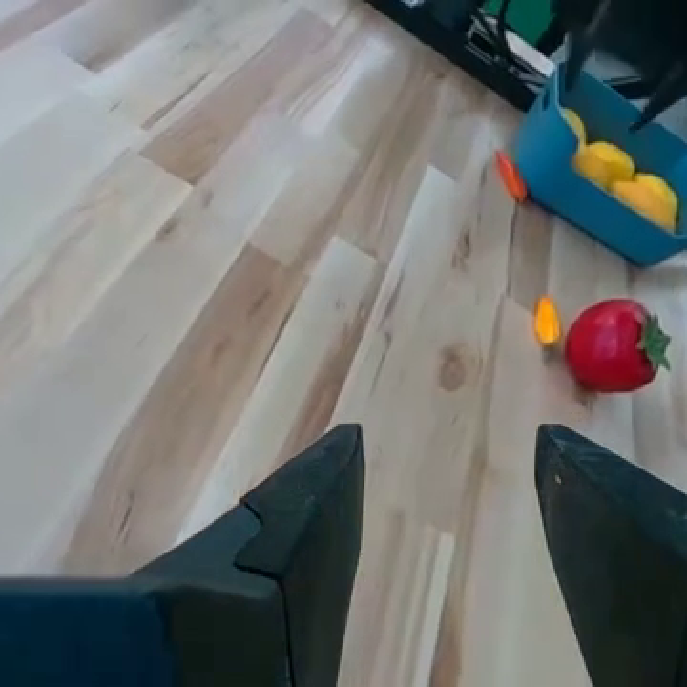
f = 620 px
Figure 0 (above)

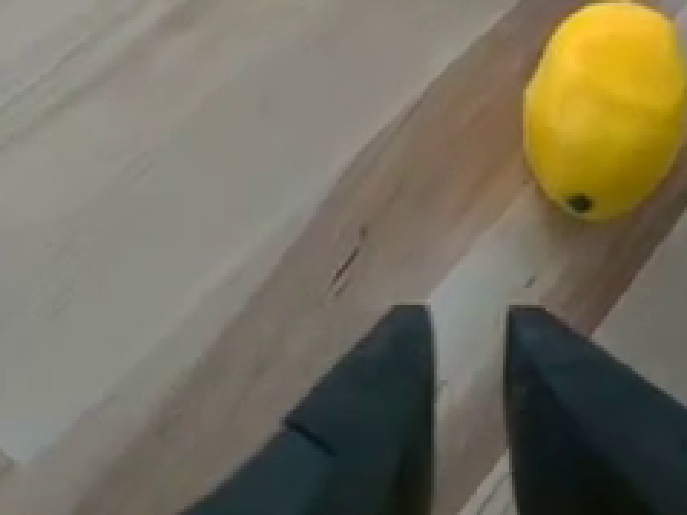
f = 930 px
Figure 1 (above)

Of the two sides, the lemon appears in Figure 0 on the right.
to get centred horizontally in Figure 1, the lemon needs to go left.
